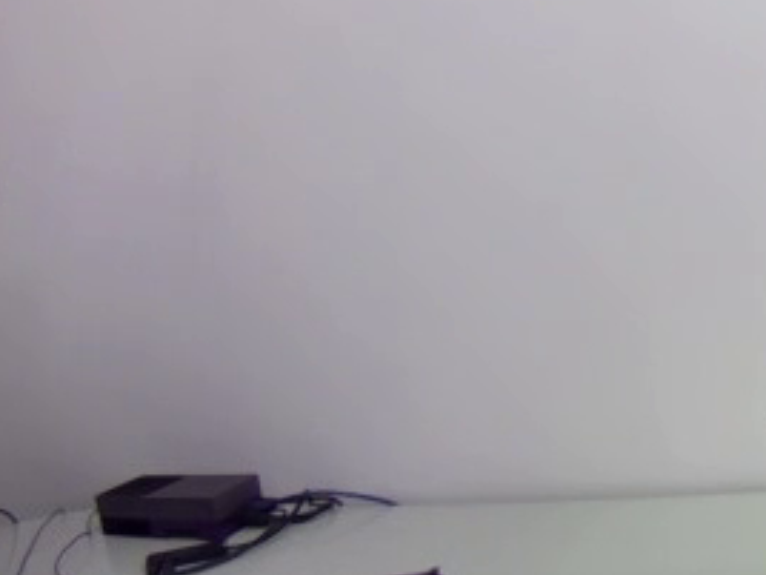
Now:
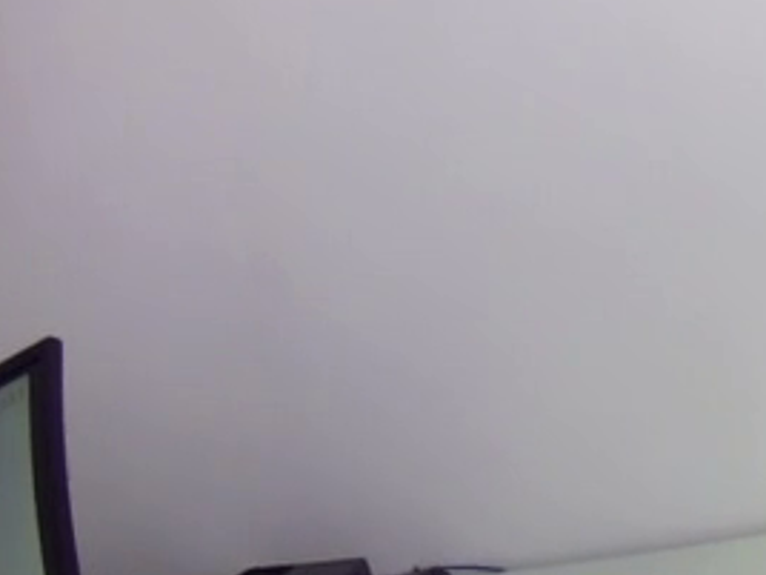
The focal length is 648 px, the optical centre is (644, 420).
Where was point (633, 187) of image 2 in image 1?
[584, 121]
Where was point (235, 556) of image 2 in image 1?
[125, 459]
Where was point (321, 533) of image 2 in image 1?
[214, 445]
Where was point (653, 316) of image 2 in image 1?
[584, 253]
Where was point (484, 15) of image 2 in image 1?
out of view
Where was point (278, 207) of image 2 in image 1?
[226, 100]
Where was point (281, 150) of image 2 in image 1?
[241, 43]
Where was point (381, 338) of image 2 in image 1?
[304, 244]
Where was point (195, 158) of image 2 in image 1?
[156, 44]
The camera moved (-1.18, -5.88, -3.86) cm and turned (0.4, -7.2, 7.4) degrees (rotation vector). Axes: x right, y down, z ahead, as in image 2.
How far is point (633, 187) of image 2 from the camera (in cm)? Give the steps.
Match in image 1: (584, 121)
Lens distortion: too large to triangulate
Estimated depth ≈ 75.9 cm
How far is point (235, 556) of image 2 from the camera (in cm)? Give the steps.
Match in image 1: (125, 459)
Lens distortion: too large to triangulate
Estimated depth ≈ 91.8 cm
